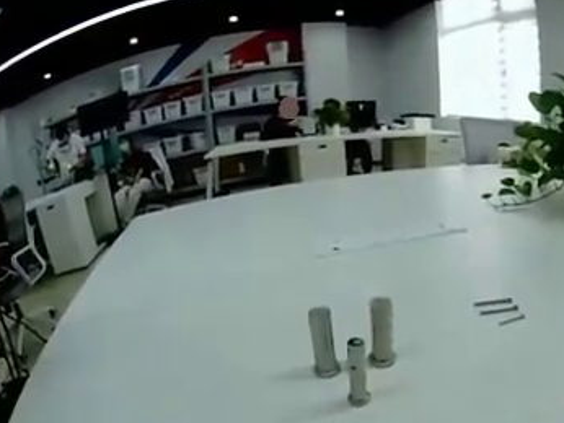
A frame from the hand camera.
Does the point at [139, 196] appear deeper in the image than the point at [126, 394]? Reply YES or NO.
YES
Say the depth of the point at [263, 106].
In camera coordinates, the point at [263, 106] has a depth of 543 centimetres.
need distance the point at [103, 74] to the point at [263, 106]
The segment joining the point at [103, 74] and the point at [263, 106] has a length of 284 centimetres.
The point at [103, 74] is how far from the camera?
The depth at the point at [103, 74] is 495 centimetres.
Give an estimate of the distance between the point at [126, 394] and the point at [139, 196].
Going straight from the point at [126, 394] to the point at [139, 196] covers 435 centimetres.
